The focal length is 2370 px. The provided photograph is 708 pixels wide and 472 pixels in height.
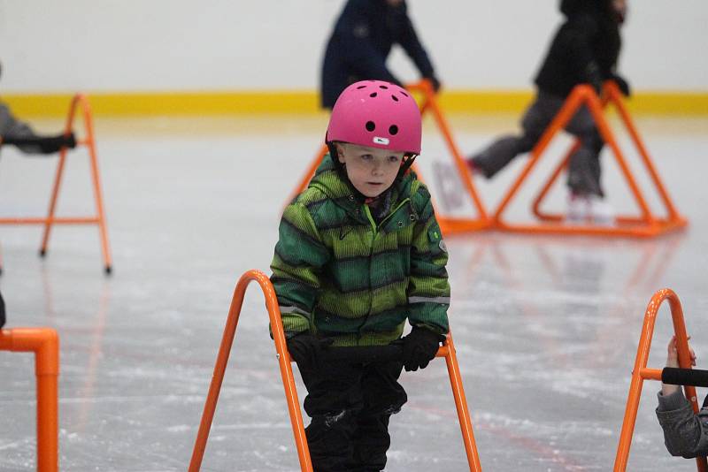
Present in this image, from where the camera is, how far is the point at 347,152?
525cm

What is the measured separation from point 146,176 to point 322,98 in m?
6.86

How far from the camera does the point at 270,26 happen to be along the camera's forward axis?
32219 mm

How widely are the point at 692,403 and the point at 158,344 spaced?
13.1ft

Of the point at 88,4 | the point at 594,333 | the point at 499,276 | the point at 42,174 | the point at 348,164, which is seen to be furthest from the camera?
the point at 88,4

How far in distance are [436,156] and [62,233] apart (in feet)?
33.4

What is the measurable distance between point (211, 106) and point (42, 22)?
9.46 feet

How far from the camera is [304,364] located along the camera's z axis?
5031mm

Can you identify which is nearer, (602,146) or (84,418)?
(84,418)

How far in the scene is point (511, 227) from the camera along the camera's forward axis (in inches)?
587

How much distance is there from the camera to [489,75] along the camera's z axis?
107 ft

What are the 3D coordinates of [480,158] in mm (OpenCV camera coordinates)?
(800, -491, 15039)

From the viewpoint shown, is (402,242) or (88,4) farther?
(88,4)

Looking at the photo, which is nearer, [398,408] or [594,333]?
[398,408]

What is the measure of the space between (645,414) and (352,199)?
8.31 ft

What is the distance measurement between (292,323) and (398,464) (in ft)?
5.08

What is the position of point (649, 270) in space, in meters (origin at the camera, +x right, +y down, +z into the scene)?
(1.55, 0.18, 12.42)

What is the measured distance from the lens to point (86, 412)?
7.34m

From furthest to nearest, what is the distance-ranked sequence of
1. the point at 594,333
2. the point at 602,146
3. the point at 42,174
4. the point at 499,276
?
the point at 42,174 → the point at 602,146 → the point at 499,276 → the point at 594,333

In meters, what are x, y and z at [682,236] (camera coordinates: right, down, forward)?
(2.04, 0.00, 14.72)

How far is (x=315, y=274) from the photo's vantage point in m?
5.29

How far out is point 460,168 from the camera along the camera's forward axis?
580 inches

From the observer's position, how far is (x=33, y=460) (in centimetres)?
645
